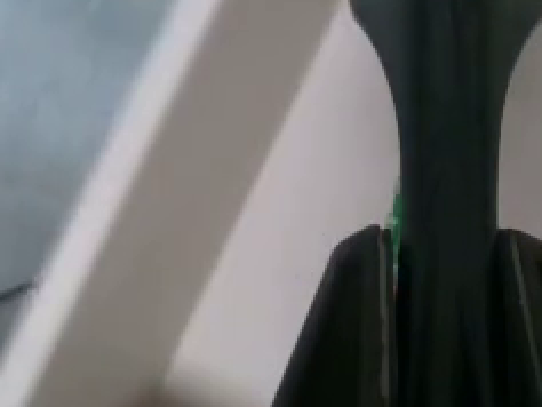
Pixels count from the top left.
Prompt: Pick the farther one: point (17, 28) or point (277, 238).
A. point (17, 28) B. point (277, 238)
Response: A

Prompt: What's the length of the vector from point (56, 142) to point (268, 277)?
A. 54.9 centimetres B. 35.6 centimetres
Response: A

Prompt: Estimate, in the real 3D scene, the distance from point (277, 238) to point (51, 40).
A. 129.6 centimetres B. 61.4 centimetres
Response: B

Prompt: Between point (56, 142) and point (268, 277), which is at greater depth?
A. point (56, 142) B. point (268, 277)
Response: A

Prompt: How far away does point (24, 145) sit from the point where this was shot?
A. 341.5 centimetres B. 96.4 centimetres C. 181.4 centimetres D. 642.7 centimetres
Response: B

